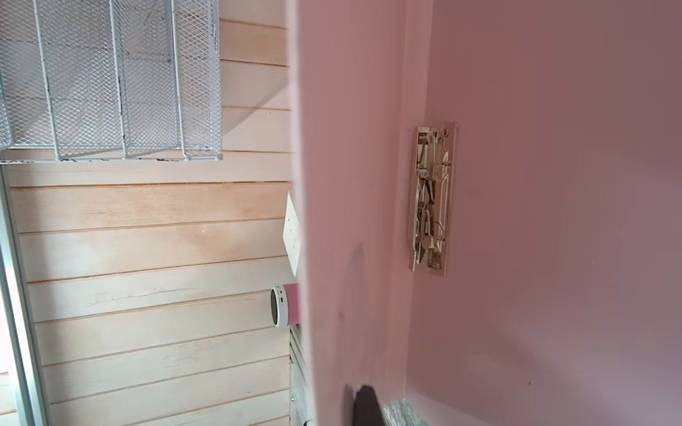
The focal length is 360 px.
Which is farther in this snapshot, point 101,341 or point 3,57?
point 101,341

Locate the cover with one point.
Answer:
[329,172]

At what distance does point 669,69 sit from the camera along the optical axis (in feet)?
0.400

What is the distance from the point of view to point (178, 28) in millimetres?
436

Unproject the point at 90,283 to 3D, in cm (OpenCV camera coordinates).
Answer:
(-40.3, 10.6, 57.3)

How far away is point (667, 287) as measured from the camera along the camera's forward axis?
127mm

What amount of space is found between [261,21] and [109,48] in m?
0.226

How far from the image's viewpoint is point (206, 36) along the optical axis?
45.4cm

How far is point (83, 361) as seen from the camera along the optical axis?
59.9 cm

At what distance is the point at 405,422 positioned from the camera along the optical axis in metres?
0.318

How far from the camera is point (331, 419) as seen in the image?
8.0cm

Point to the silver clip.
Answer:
(431, 198)

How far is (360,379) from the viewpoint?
10.3 centimetres

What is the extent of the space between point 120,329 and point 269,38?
0.524m

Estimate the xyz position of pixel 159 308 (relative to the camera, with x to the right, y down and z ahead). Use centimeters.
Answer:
(-31.9, 15.7, 62.5)

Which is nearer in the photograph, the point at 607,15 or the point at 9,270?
the point at 607,15

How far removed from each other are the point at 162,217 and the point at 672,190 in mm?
620

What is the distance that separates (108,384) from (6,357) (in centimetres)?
15.3
